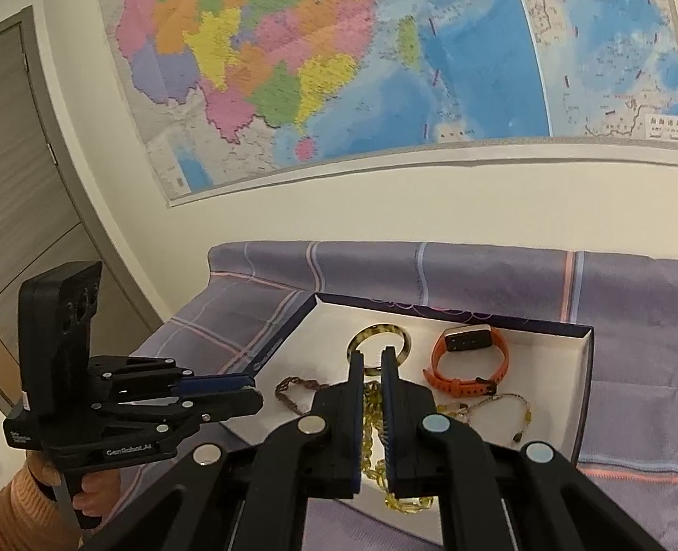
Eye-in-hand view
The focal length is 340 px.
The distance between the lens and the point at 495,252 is 31.2 centimetres.
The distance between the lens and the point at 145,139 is 63.4 centimetres.
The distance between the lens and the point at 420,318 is 31.2 centimetres.
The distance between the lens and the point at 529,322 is 24.0 centimetres.
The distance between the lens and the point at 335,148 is 36.5 centimetres.
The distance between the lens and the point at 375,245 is 41.1 centimetres.
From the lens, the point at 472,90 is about 23.7 centimetres away.
